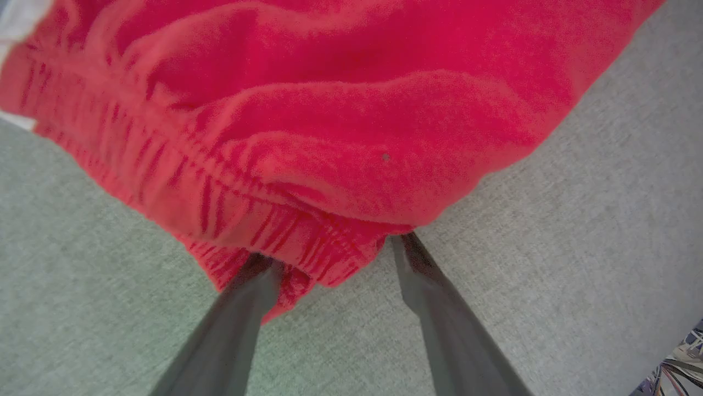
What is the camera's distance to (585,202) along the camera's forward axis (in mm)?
109

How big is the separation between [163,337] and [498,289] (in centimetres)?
12.4

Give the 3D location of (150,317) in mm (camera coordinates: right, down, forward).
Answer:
(-68, 43, 89)

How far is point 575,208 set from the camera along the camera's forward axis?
10.8 cm

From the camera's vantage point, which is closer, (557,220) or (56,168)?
(56,168)

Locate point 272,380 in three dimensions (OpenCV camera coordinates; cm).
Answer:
(-2.8, 6.8, 9.5)

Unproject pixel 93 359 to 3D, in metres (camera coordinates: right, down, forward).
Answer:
(-0.089, 0.059, 0.088)

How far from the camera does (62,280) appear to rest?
0.087 meters

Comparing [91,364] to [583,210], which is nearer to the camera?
[91,364]

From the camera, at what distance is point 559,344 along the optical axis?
0.376 ft

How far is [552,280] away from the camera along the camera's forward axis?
11.0 cm

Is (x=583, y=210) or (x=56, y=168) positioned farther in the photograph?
(x=583, y=210)

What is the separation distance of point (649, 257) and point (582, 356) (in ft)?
0.185

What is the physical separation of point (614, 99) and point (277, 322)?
16.1cm

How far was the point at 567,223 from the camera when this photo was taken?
0.108m

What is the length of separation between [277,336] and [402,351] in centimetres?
4.7

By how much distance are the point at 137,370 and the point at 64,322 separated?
30 millimetres

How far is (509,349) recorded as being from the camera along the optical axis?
11.0 cm

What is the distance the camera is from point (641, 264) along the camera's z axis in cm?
11.9

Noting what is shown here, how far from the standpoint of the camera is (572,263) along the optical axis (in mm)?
110

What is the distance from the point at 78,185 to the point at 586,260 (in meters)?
0.197
